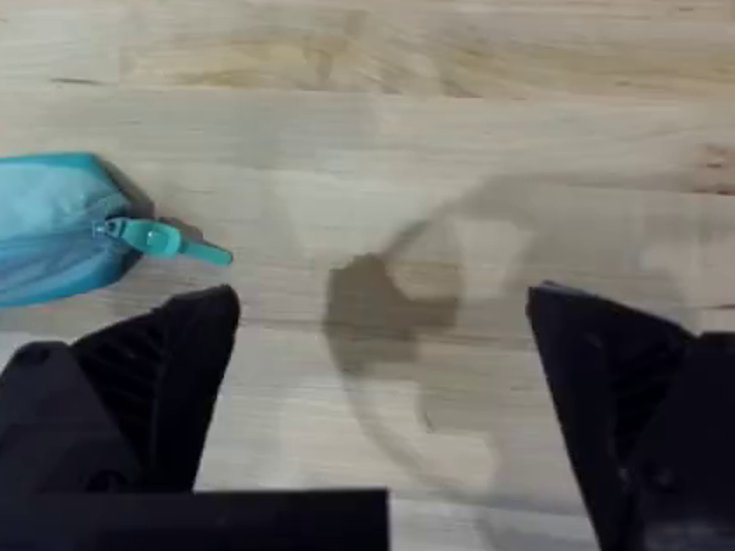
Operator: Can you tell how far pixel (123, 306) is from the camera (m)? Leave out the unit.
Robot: 0.377
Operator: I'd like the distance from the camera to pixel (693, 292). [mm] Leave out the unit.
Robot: 335
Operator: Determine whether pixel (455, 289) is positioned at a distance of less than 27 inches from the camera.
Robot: yes
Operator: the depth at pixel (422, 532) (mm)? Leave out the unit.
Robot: 359
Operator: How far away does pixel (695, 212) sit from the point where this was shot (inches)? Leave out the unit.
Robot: 13.1
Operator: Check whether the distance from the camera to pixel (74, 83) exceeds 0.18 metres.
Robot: yes
